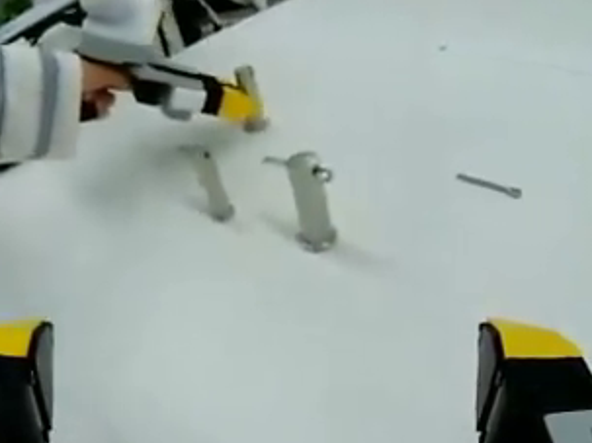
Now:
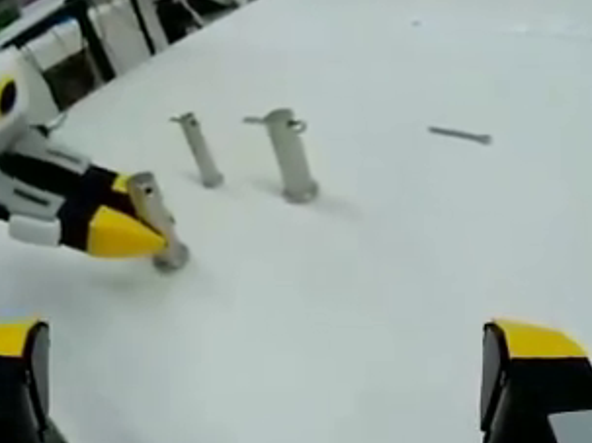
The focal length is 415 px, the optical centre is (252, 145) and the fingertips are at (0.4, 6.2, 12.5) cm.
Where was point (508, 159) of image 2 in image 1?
[534, 209]
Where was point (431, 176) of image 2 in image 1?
[455, 224]
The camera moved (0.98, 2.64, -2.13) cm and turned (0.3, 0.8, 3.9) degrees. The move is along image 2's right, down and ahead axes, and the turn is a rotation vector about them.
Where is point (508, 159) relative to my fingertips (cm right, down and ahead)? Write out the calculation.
Match in image 1: (534, 209)
Lens distortion: too large to triangulate
Estimated depth: about 25.2 cm
Right of the camera: about 18.0 cm
Down from the camera: about 1.0 cm
From the fingertips = (right, down, depth) - fingertips = (18.0, 1.0, 25.2) - (0.4, 6.2, 12.5) = (17.6, -5.2, 12.7) cm
Between the fingers? no
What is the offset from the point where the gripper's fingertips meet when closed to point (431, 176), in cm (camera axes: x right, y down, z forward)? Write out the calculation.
Match in image 1: (455, 224)
Lens distortion: too large to triangulate
Estimated depth: about 26.6 cm
Right of the camera: about 12.2 cm
Down from the camera: about 2.1 cm
From the fingertips = (right, down, depth) - fingertips = (12.2, 2.1, 26.6) - (0.4, 6.2, 12.5) = (11.8, -4.1, 14.1) cm
Between the fingers? no
